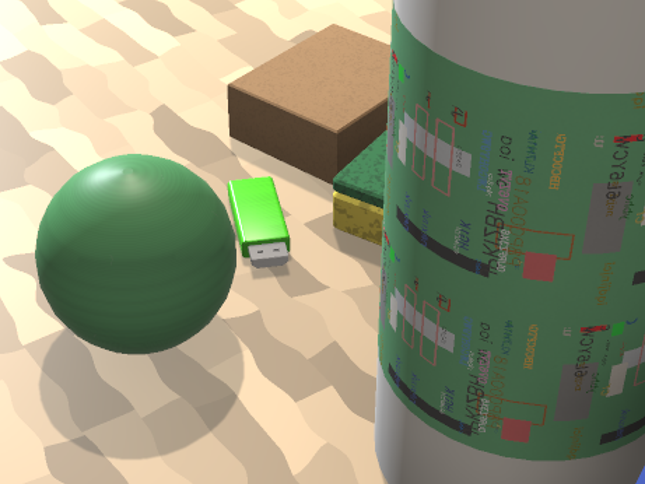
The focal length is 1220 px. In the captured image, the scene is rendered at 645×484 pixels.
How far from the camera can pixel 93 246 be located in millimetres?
382

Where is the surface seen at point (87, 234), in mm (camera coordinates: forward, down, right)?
(383, -2, -74)

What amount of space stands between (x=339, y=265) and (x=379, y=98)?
0.271 ft

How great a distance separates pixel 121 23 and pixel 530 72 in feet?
1.286

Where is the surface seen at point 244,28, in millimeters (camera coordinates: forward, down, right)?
(615, -108, -39)

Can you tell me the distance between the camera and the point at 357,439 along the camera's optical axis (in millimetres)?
394

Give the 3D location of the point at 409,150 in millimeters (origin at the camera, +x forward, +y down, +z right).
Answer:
(302, -23, 21)

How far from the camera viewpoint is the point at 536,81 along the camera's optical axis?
0.871 feet

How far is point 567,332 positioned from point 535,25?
85 mm

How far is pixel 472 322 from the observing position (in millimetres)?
312

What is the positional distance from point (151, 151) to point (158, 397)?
15.0 centimetres

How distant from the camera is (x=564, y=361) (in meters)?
0.312

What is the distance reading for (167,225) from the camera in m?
0.385

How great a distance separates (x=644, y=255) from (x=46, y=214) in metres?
0.198

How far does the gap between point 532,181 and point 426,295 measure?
5.2 centimetres

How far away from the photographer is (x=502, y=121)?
0.274 metres

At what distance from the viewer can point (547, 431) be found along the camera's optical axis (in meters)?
0.327

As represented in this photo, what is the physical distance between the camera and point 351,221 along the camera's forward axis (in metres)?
0.473
